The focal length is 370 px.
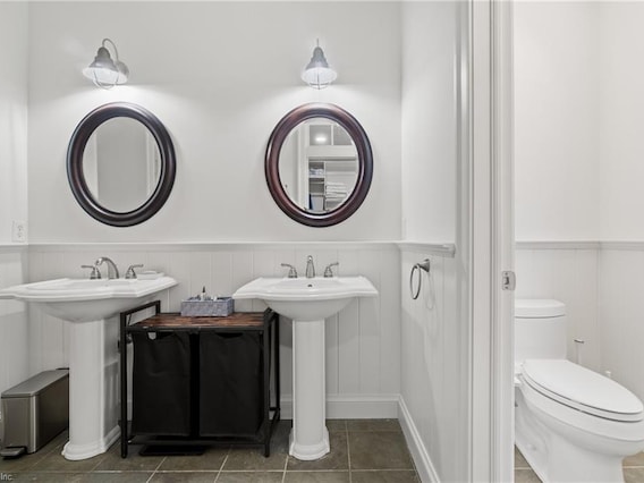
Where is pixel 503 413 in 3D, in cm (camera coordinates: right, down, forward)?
(54, 51, 107)

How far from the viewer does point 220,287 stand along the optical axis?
224cm

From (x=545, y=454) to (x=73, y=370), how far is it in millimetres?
2266

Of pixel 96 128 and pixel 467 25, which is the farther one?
pixel 96 128

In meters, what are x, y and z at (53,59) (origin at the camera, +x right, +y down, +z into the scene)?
(-1.62, -1.10, 2.30)

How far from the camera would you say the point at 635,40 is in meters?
1.85

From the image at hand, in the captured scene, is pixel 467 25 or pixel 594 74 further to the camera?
pixel 594 74

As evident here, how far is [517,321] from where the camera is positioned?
6.06 ft

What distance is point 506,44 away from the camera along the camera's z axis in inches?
41.8

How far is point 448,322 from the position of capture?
4.20 feet

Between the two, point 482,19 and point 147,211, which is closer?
point 482,19

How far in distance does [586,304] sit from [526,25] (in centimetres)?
163

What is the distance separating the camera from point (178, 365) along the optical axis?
185cm

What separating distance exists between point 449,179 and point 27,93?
2.53m

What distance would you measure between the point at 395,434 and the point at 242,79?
2241 millimetres

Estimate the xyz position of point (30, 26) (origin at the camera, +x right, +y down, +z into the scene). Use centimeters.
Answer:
(-175, -129, 230)

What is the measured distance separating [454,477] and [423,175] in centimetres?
120

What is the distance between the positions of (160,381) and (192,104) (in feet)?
5.16

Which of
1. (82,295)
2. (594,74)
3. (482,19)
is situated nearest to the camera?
(482,19)

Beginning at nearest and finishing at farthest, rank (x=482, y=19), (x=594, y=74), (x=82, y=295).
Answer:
1. (x=482, y=19)
2. (x=82, y=295)
3. (x=594, y=74)

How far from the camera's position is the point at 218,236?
2.27 metres

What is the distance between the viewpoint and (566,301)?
2048 millimetres

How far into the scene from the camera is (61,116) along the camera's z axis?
229 centimetres
